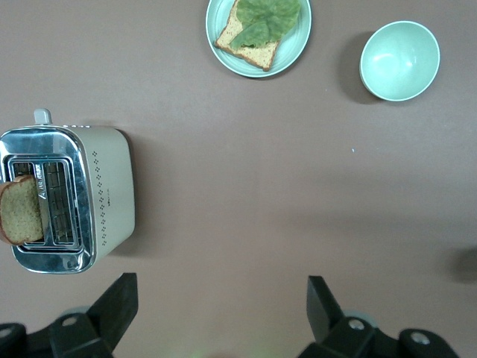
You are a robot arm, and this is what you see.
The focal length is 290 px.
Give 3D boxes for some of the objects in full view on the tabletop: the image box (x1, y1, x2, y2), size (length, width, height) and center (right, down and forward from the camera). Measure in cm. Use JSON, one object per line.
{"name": "mint green bowl", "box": [360, 21, 440, 101], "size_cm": [13.1, 12.9, 4.6], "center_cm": [29.2, -21.5, 53.4]}

